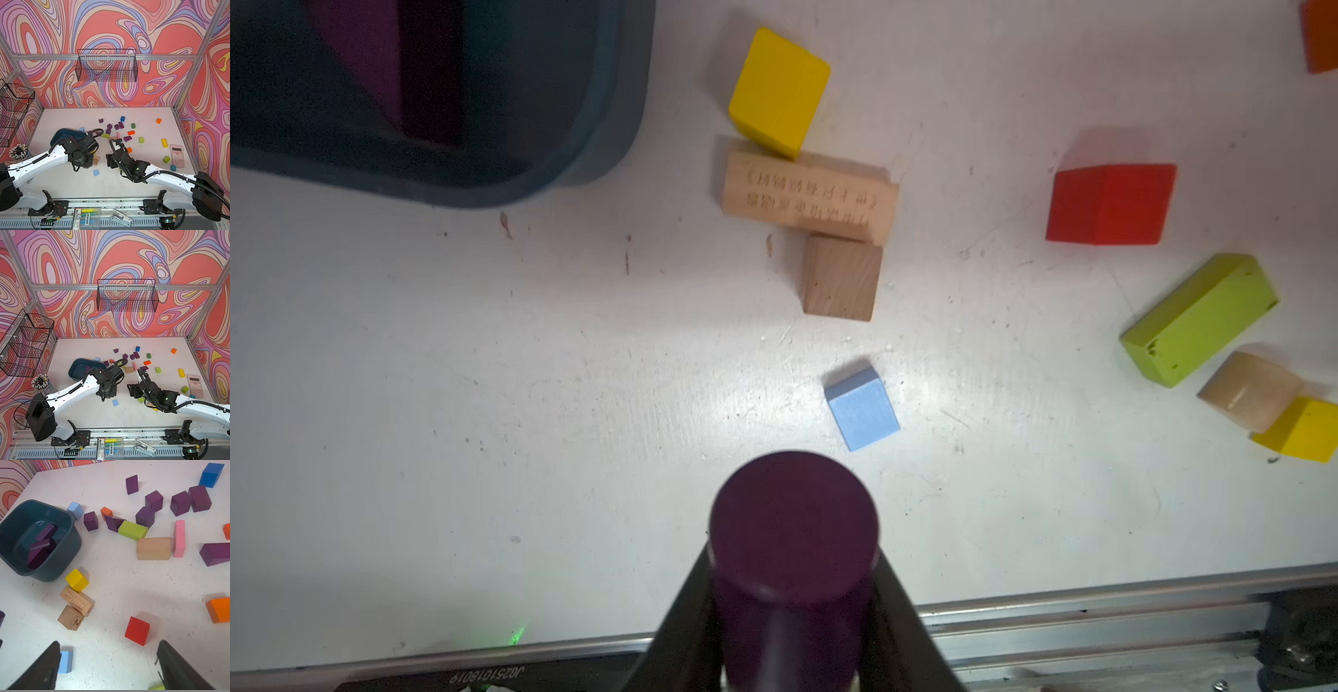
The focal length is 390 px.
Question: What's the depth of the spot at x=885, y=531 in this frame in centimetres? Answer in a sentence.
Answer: The picture puts the spot at x=885, y=531 at a depth of 22.9 cm.

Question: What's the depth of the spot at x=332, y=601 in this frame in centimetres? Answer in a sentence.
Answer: The picture puts the spot at x=332, y=601 at a depth of 22.9 cm.

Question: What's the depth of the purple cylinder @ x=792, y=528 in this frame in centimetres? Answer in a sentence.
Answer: The picture puts the purple cylinder @ x=792, y=528 at a depth of 6.4 cm.

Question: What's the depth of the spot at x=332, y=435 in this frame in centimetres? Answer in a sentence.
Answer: The picture puts the spot at x=332, y=435 at a depth of 20.2 cm.

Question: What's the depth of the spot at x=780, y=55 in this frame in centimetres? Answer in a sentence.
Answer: The picture puts the spot at x=780, y=55 at a depth of 13.8 cm.

